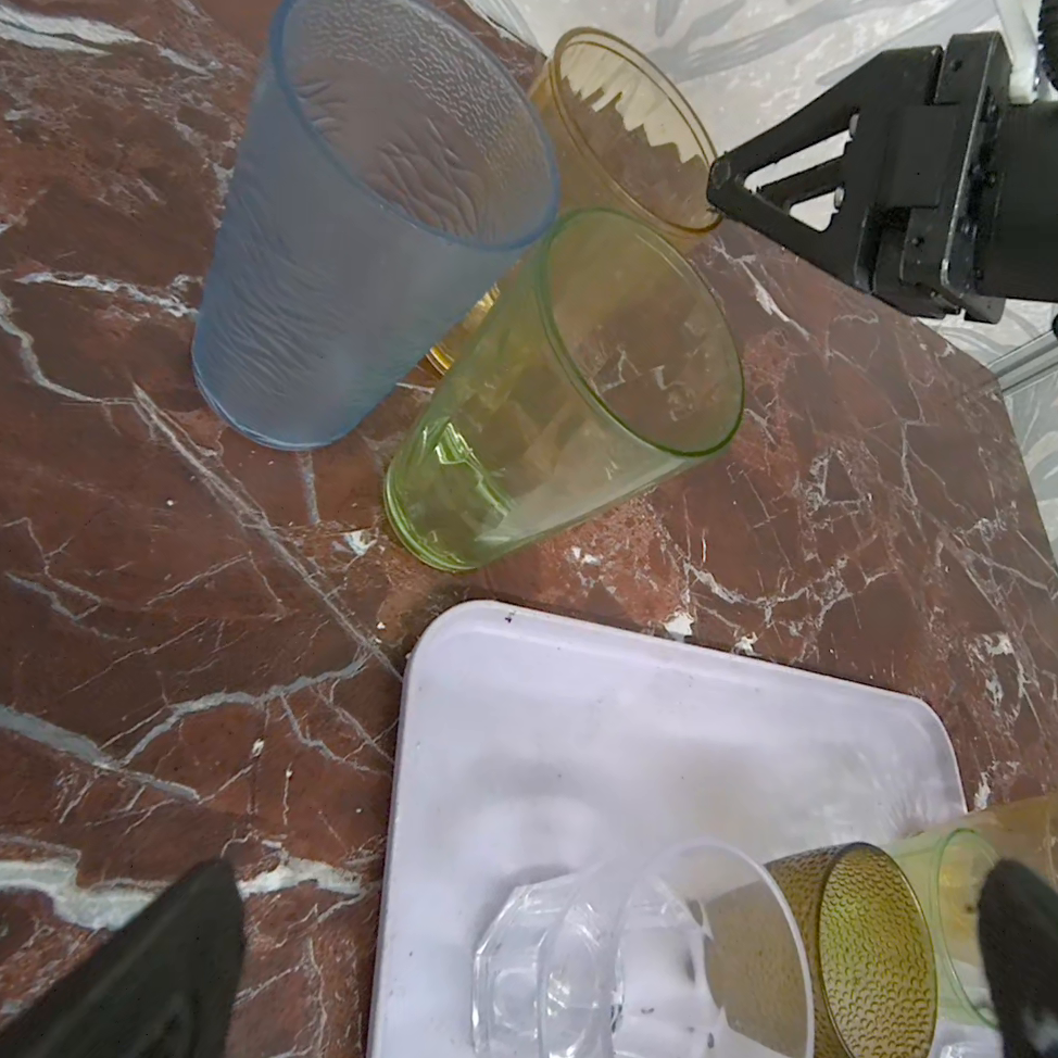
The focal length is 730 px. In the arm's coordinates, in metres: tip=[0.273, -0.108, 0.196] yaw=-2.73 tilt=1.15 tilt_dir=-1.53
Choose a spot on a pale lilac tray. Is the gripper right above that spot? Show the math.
Pale lilac tray: at (595, 722)
Going straight down, the gripper lands at: (226, 942)
Gap right in the picture ≈ 0.132 m
Gap up in the picture ≈ 0.081 m
Picture right, in the arm's axes = (cos(yaw), sin(yaw)) = (cos(-2.73), sin(-2.73)) = (-0.916, -0.400)
Picture up, in the arm's axes = (-sin(yaw), cos(yaw)) = (0.400, -0.916)
Move = gap right * picture right + gap up * picture up = 0.132 * (-0.916, -0.400) + 0.081 * (0.400, -0.916) = (-0.089, -0.127) m
Goal = tip + move = (0.273, -0.108) + (-0.089, -0.127) = (0.184, -0.235) m
Length of the move = sqrt((-0.089)^2 + (-0.127)^2) = 0.155 m
Lined up (within 0.02 m)? 0.155 >= 0.02, so no
